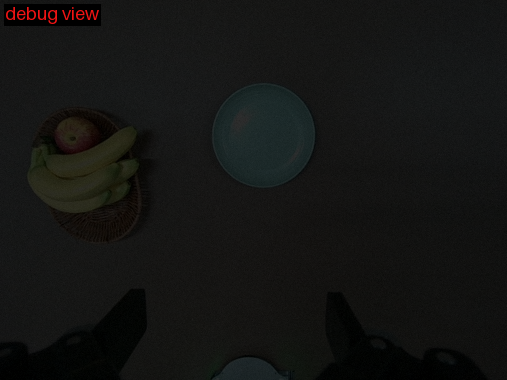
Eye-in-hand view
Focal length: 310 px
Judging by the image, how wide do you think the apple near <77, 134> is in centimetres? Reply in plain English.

Probably around 7.5cm.

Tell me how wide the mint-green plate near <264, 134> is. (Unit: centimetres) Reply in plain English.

Something like 20.0cm.

